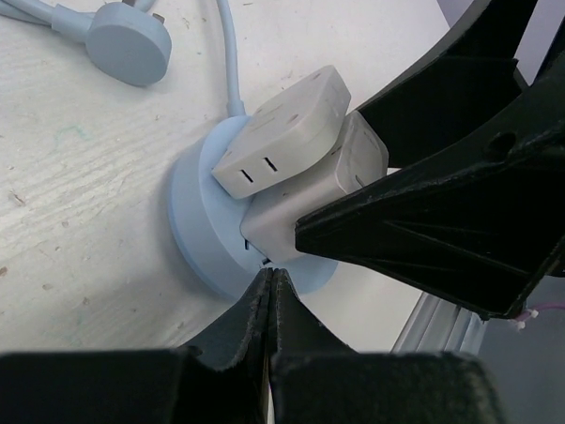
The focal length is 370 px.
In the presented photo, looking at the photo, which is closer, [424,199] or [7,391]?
[7,391]

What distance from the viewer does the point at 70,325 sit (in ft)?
0.49

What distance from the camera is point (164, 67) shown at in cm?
18.1

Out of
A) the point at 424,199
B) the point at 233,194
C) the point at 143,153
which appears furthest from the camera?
the point at 143,153

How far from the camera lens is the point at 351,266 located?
0.26 meters

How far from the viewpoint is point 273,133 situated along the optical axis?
0.453ft

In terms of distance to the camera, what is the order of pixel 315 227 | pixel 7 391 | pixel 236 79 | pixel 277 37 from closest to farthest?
pixel 7 391, pixel 315 227, pixel 236 79, pixel 277 37

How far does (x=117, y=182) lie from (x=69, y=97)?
0.147 ft

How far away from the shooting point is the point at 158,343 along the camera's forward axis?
0.17 m

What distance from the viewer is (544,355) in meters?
0.43

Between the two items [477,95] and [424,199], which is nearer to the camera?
[424,199]

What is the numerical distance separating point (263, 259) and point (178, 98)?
108 millimetres

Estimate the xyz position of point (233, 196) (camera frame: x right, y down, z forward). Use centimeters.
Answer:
(-2.1, -0.7, 15.9)

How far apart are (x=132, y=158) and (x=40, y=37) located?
0.218 ft

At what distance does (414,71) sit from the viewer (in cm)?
15.5

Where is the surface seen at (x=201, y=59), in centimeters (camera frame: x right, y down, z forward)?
(-5.0, -9.4, 22.7)

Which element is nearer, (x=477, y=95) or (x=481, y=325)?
(x=477, y=95)

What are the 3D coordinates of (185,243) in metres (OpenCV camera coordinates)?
(-0.043, 0.014, 0.163)

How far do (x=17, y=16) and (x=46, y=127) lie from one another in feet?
0.16

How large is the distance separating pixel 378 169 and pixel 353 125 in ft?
0.07

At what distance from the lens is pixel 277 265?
170 millimetres

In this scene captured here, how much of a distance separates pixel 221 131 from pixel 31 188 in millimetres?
84

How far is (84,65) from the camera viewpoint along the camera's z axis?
181mm
